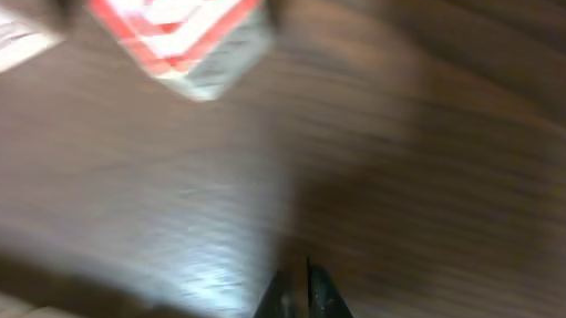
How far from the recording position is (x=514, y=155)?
4.25 inches

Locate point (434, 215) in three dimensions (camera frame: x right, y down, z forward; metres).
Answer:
(0.047, 0.018, 0.110)

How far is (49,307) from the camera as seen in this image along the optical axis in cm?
12.1

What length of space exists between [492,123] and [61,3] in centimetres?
14.8

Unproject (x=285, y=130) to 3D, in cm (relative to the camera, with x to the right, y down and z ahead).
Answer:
(0.1, -0.9, 11.5)

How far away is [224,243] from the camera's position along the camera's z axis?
0.12 metres

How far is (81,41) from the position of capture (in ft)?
0.41

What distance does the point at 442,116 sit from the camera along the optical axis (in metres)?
0.11

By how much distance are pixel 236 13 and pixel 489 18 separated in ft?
0.26

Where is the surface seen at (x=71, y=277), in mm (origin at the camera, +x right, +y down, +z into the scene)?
(-71, 40, 121)

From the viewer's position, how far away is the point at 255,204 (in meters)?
0.12

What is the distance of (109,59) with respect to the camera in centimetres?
12.3

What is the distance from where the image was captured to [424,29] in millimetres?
112

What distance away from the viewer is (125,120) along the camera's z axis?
121 millimetres

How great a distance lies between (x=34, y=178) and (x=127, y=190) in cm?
3.4

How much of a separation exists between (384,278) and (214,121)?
0.07 meters

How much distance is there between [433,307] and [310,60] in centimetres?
8.6
